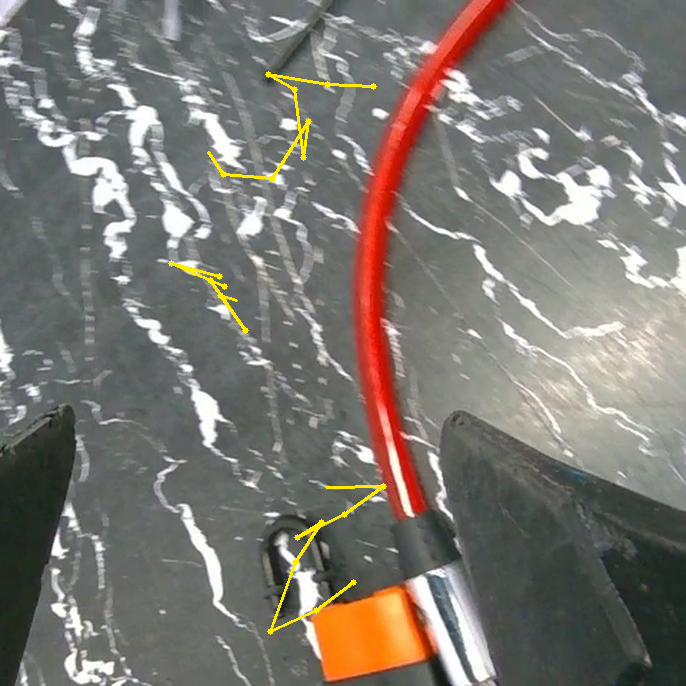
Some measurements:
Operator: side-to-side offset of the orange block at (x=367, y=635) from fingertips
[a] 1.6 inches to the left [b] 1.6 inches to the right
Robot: b
